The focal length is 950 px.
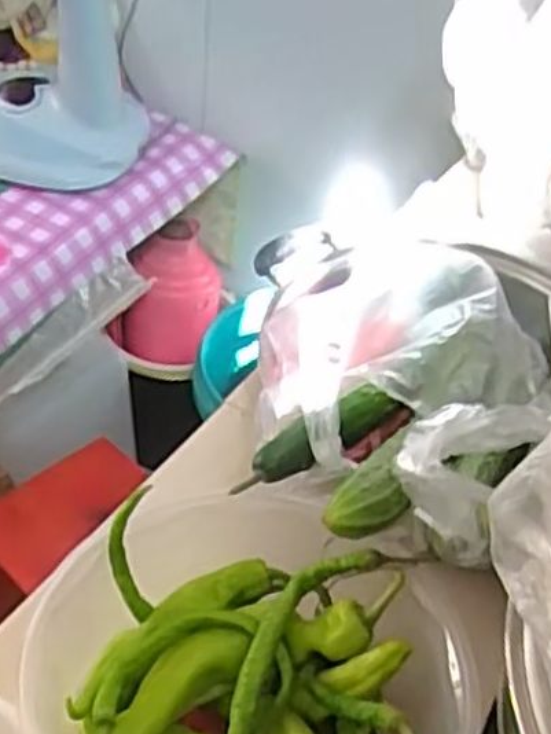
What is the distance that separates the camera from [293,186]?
5.636 feet

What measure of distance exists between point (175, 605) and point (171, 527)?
50 mm

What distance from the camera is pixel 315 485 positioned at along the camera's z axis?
582 mm

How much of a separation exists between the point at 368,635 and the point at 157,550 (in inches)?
5.41

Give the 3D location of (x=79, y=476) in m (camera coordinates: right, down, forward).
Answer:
(-0.253, 0.143, 1.205)

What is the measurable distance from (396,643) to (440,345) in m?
0.18

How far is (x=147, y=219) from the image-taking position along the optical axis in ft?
4.20

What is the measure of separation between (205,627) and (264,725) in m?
0.07

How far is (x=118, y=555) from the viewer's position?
1.743 ft

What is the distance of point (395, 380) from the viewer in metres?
0.56

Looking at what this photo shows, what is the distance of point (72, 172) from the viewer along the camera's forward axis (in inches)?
49.41

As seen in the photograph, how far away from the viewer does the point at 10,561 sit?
45.07 inches

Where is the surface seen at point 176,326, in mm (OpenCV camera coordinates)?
(-155, -57, 1498)

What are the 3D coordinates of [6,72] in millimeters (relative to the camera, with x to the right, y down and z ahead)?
(-364, -388, 1333)

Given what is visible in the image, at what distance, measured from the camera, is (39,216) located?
4.029ft

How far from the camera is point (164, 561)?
0.57 metres

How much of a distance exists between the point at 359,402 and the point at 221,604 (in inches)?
6.33
